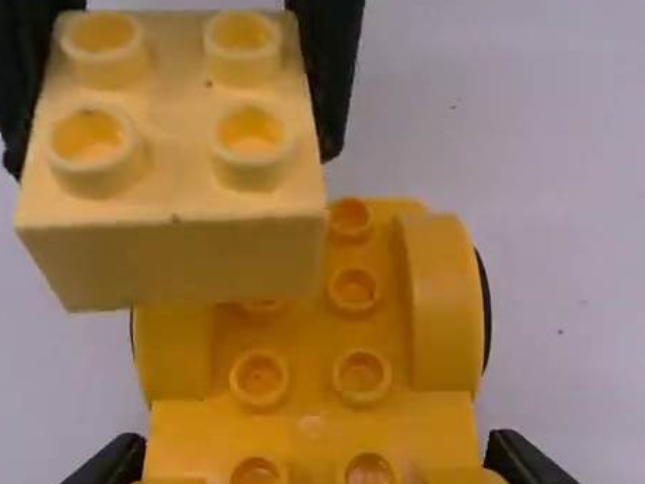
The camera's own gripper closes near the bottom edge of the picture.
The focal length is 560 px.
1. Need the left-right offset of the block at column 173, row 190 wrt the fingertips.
1.6 cm left
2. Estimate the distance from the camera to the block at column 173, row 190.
5.7 cm
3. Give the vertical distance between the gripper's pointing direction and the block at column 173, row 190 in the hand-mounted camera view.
5.4 cm up
